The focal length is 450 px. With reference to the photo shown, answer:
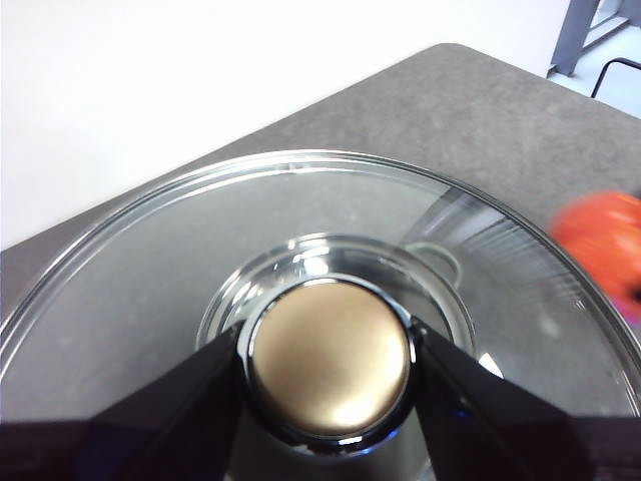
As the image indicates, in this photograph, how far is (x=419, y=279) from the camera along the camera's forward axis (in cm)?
19.9

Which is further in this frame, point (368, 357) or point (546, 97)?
point (546, 97)

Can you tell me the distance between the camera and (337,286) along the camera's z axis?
116 millimetres

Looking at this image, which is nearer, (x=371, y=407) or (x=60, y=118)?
(x=371, y=407)

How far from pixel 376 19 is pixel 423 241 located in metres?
0.805

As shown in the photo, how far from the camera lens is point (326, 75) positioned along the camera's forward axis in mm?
890

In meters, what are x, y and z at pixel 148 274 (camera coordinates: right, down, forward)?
(-0.077, 0.014, 0.197)

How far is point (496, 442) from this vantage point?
82 mm

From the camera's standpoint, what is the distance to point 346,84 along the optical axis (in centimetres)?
93.7

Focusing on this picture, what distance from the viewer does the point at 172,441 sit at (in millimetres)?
85

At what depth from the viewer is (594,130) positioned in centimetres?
80.5

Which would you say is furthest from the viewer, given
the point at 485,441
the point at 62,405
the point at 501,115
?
the point at 501,115

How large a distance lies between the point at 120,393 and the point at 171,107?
0.620 metres

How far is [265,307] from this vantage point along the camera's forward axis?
0.114m

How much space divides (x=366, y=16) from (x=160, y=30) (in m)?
0.408

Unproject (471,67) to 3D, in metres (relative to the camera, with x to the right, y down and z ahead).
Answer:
(0.306, -0.371, 0.975)

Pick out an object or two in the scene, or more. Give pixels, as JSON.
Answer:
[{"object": "glass lid", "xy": [151, 291]}]

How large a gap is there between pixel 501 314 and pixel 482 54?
0.973 metres
